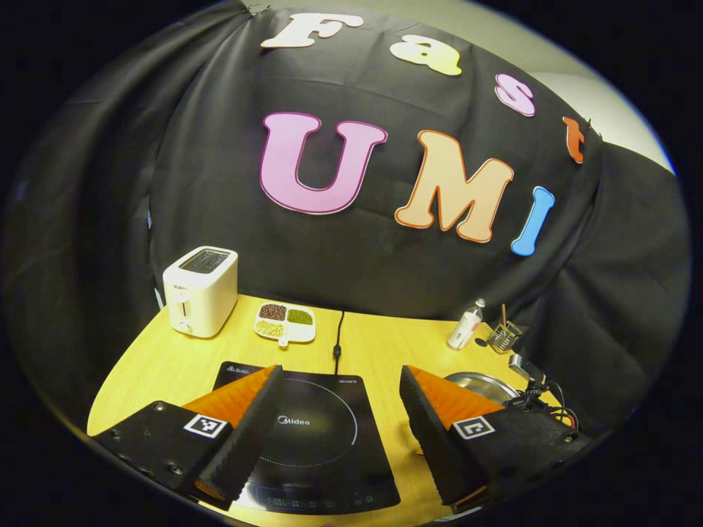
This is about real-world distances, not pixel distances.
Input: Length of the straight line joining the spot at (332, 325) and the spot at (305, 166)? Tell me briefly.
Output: It comes to 489 millimetres.
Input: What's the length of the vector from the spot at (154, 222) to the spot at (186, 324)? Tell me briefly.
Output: Just about 426 millimetres.
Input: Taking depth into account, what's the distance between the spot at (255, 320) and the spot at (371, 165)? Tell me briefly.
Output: They're about 533 millimetres apart.
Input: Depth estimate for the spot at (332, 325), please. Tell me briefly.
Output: It's about 629 millimetres away.
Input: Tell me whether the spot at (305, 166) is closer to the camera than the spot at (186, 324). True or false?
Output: false
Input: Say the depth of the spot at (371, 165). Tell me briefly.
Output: Maybe 551 millimetres.
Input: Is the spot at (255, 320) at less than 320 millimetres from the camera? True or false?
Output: false
